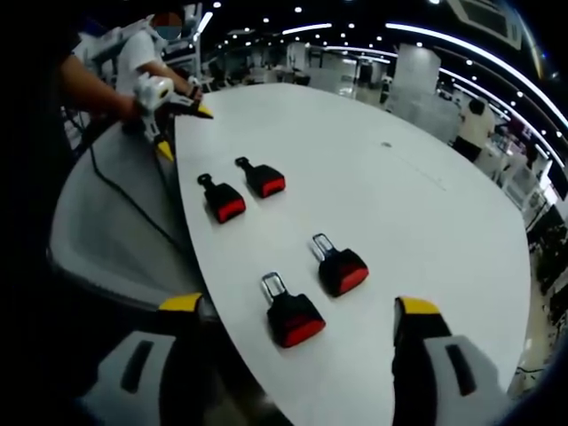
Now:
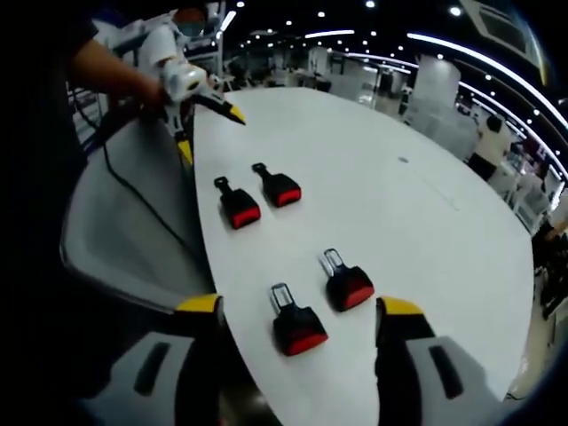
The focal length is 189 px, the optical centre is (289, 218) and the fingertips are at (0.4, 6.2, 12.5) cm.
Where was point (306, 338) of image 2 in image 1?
[302, 327]
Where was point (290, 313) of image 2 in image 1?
[284, 302]
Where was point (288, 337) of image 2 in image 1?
[284, 328]
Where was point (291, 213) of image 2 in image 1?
[276, 202]
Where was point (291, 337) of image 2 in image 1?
[287, 327]
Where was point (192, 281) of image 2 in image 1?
[181, 277]
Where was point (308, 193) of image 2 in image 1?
[291, 182]
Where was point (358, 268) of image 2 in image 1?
[349, 251]
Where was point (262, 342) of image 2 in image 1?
[258, 334]
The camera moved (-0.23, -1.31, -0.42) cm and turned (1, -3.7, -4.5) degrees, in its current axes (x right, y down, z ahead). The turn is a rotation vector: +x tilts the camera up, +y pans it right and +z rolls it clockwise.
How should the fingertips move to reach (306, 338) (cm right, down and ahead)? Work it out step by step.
In image 1: (302, 327)
Lens distortion: too large to triangulate
Estimated depth ≈ 16.6 cm
Right of the camera ≈ 1.7 cm
Down from the camera ≈ 12.4 cm
Offset = (right, down, depth) - fingertips = (1.7, 12.4, 16.6) - (0.4, 6.2, 12.5) = (1.3, 6.2, 4.1) cm
Between the fingers? no
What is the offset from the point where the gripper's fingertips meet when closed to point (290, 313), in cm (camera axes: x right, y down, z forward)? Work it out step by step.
In image 1: (284, 302)
Lens distortion: small
Corrected for the turn = (284, 302) rotated by (-1, 3.7, 4.5) degrees = (289, 306)
Parallax in y = 306 - 313 = -7 px, too small to triangulate
Estimated depth ≈ 19.0 cm
Right of the camera ≈ 0.1 cm
Down from the camera ≈ 10.5 cm
Offset = (right, down, depth) - fingertips = (0.1, 10.5, 19.0) - (0.4, 6.2, 12.5) = (-0.3, 4.3, 6.5) cm
Between the fingers? no
